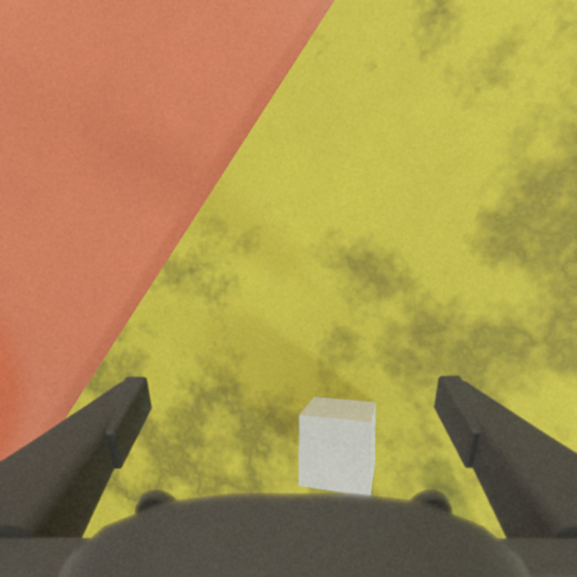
Gripper aimed at the block, within 4 centimetres? (Y/N)
=> Y
What's the camera's distance to the block? Say it as you would aloud.
=> eleven centimetres
I'm the arm. In my wrist camera, how far is point (127, 180) above or below where I'm pointing? Say it as you would aloud.
=> up: four centimetres
does point (448, 361) fall within 2 centimetres of gripper tips
(Y/N)
=> N
How far does the arm still need to advance before the fingertips are even with point (245, 327)? Say it as you would aloud.
=> four centimetres
